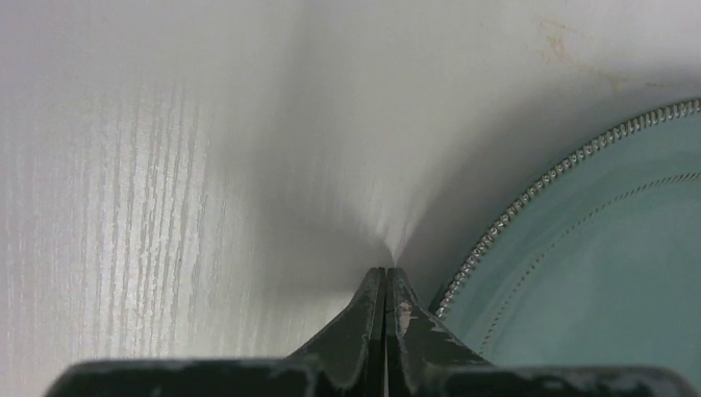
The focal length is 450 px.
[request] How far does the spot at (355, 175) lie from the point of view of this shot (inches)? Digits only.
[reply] 5.5
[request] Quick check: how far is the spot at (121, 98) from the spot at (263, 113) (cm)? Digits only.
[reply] 3.6
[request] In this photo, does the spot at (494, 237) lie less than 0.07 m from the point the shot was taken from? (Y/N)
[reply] N
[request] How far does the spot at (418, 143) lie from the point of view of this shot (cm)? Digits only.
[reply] 14.1
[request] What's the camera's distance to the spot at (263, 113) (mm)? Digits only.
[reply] 131
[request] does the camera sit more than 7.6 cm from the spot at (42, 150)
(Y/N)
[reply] Y
